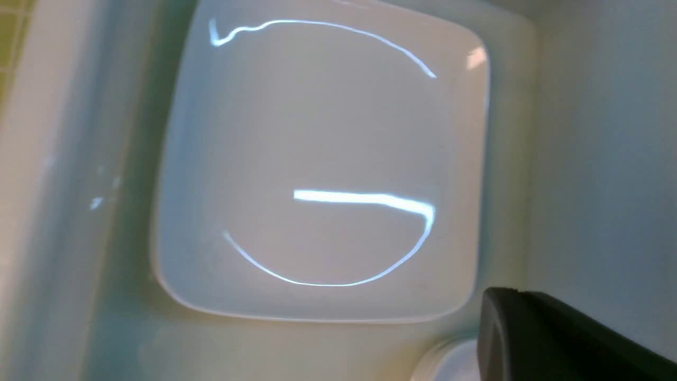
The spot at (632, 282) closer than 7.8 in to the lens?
no
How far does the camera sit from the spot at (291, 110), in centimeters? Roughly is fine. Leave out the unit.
33
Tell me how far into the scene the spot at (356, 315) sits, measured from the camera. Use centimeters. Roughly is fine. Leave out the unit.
33
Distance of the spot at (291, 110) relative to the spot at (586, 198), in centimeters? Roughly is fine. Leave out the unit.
23
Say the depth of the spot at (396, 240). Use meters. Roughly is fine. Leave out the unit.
0.35
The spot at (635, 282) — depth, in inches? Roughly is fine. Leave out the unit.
13
